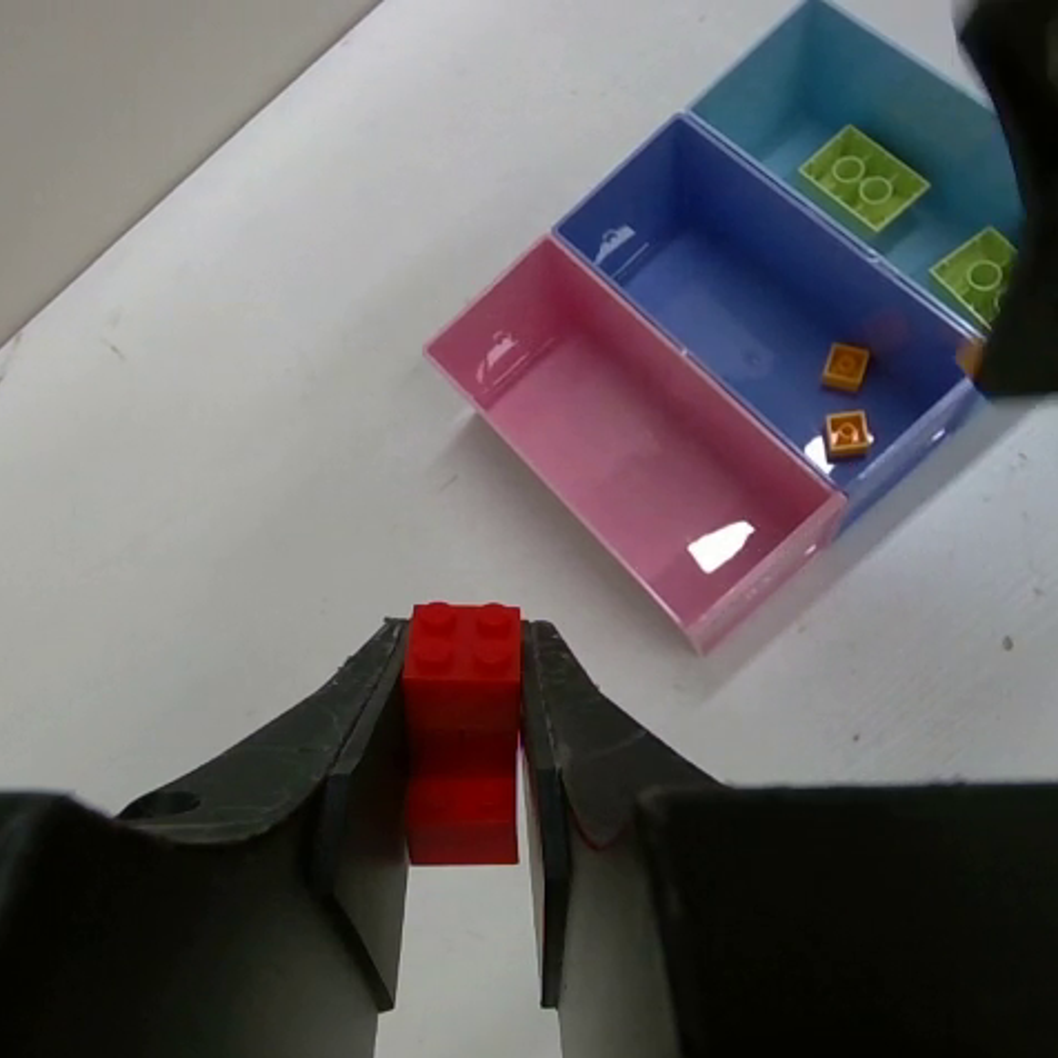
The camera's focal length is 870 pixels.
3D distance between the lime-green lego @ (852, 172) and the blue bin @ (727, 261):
65 millimeters.
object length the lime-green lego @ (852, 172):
46 millimeters.
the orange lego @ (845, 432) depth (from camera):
374 millimeters.
